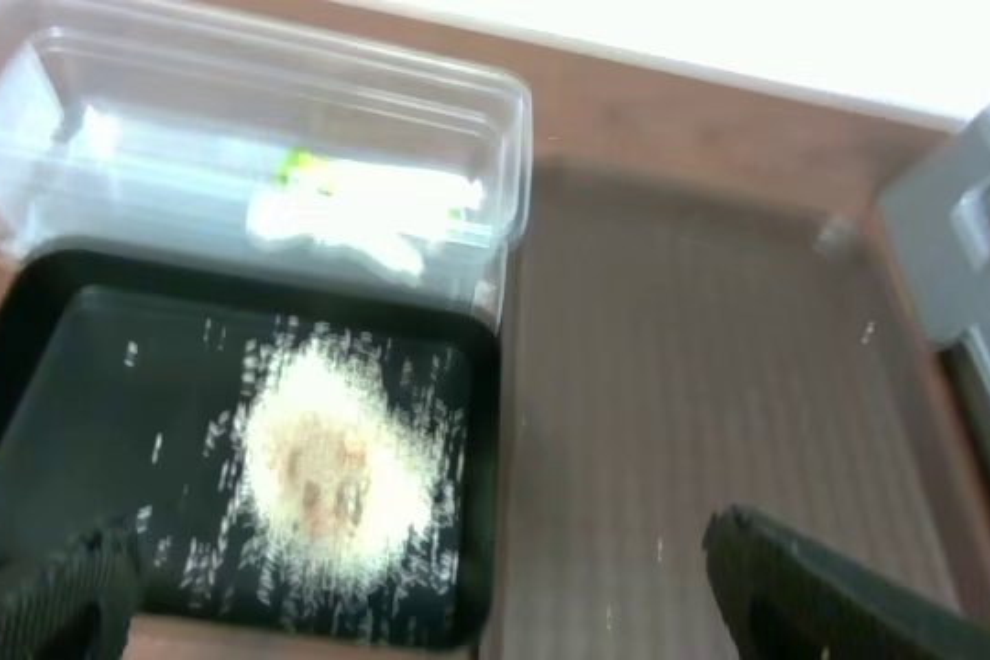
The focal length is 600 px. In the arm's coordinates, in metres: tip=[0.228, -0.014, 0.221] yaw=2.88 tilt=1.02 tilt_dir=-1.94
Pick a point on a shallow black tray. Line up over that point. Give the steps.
Shallow black tray: pixel (35, 464)
Going straight down, the gripper lands at: (336, 644)
Error right in the picture ≈ -0.163 m
Error up in the picture ≈ 0.080 m
Picture right, in the arm's axes = (cos(yaw), sin(yaw)) = (cos(2.88), sin(2.88)) = (-0.966, 0.259)
Picture up, in the arm's axes = (-sin(yaw), cos(yaw)) = (-0.259, -0.966)
Move = error right × picture right + error up × picture up = -0.163 × (-0.966, 0.259) + 0.080 × (-0.259, -0.966) = (0.137, -0.119) m
Goal = tip + move = (0.228, -0.014) + (0.137, -0.119) = (0.365, -0.133) m
Distance to move = √(0.137² + (-0.119)²) = 0.181 m
Lined up before moving (within 0.02 m)? 0.181 ≥ 0.02, so no
